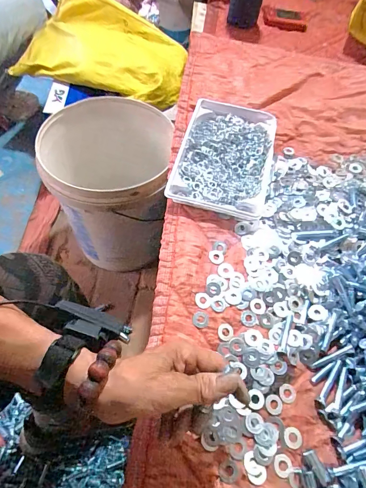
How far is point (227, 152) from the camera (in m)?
0.54
